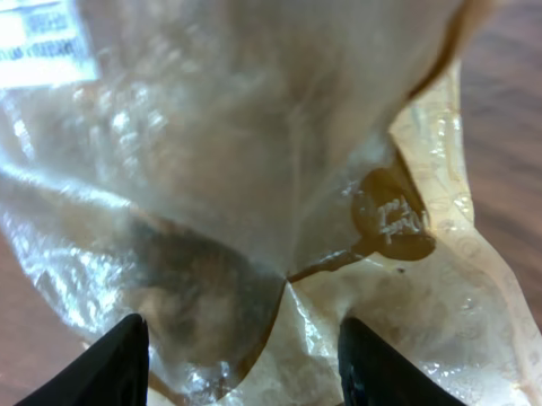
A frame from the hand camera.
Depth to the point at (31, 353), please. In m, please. 0.145
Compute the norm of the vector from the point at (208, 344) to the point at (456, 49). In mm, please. 111
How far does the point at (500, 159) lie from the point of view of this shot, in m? 0.094
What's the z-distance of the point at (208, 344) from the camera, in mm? 122
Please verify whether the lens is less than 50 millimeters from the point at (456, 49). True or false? False
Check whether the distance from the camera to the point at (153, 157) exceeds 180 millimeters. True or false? False
